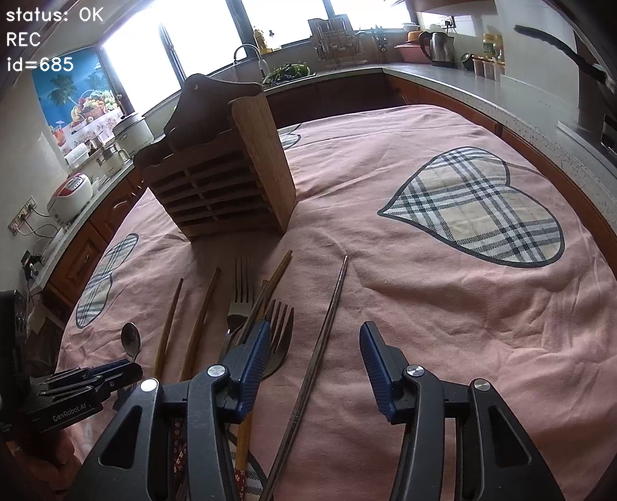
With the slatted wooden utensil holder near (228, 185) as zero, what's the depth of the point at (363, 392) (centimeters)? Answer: -7.9
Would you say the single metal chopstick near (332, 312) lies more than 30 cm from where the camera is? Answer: No.
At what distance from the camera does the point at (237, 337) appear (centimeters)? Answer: 17.1
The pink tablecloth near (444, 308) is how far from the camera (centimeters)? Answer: 14.1
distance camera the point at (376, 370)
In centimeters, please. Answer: 8.3
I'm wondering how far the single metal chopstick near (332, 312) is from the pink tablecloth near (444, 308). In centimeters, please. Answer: 7.8
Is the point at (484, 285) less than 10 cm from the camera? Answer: No.
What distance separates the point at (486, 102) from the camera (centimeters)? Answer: 27.8
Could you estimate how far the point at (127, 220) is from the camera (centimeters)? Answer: 42.7
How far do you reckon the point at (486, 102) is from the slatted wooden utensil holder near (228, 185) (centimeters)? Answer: 47.5
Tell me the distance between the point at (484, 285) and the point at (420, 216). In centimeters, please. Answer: 9.0
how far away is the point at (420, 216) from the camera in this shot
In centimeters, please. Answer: 20.1
